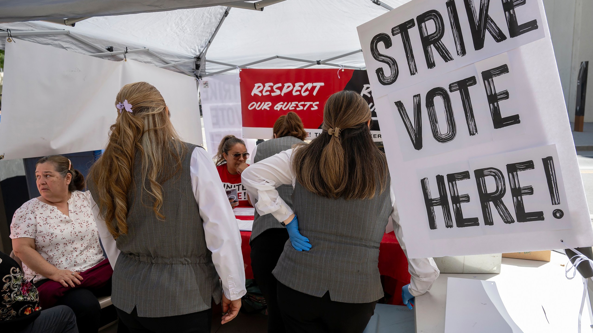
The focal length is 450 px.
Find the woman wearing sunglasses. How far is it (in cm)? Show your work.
Location: (233, 166)
Edge pixels: (228, 135), (239, 205)
Size in pixels = √((239 − 228)² + (205 − 135)²) = 71 px
Real size ≈ 48.6 cm
Depth = focal length × real size ÷ size in pixels = 450 × 48.6 ÷ 71 = 308.0 cm
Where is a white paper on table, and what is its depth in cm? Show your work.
Location: (476, 308)
Edge pixels: (446, 293), (522, 331)
Size in pixels = √((522 − 446)² + (331 − 293)²) = 85 px
Real size ≈ 26.6 cm
Depth = focal length × real size ÷ size in pixels = 450 × 26.6 ÷ 85 = 140.8 cm
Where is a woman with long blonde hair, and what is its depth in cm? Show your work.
Location: (163, 221)
Edge pixels: (128, 84), (192, 331)
Size in pixels = √((192 − 128)² + (331 − 84)²) = 255 px
Real size ≈ 80.2 cm
Depth = focal length × real size ÷ size in pixels = 450 × 80.2 ÷ 255 = 141.5 cm
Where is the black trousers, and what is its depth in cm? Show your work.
Location: (264, 269)
Edge pixels: (267, 230), (271, 332)
Size in pixels = √((271 − 267)² + (332 − 230)²) = 102 px
Real size ≈ 43.4 cm
Depth = focal length × real size ÷ size in pixels = 450 × 43.4 ÷ 102 = 191.5 cm
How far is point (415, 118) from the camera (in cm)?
114.6
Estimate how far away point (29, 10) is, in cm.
121.2
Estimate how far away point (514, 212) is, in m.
1.045
